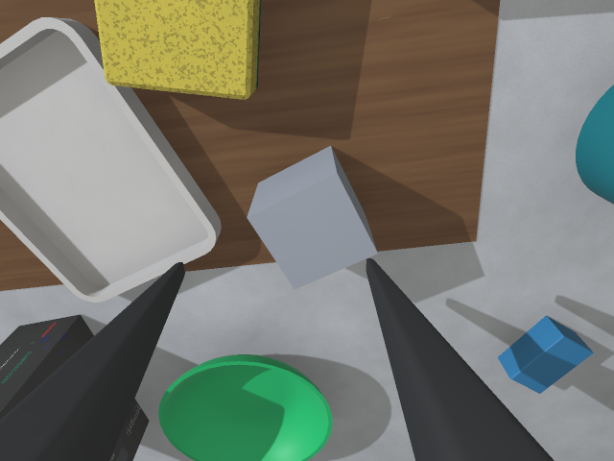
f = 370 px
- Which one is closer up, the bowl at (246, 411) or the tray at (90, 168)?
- The tray
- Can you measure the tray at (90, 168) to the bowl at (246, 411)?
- 216 mm
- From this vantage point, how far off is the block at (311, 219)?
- 173 mm
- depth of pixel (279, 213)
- 172 mm
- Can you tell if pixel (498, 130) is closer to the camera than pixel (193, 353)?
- Yes
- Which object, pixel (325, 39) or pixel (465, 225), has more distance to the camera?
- Pixel (465, 225)
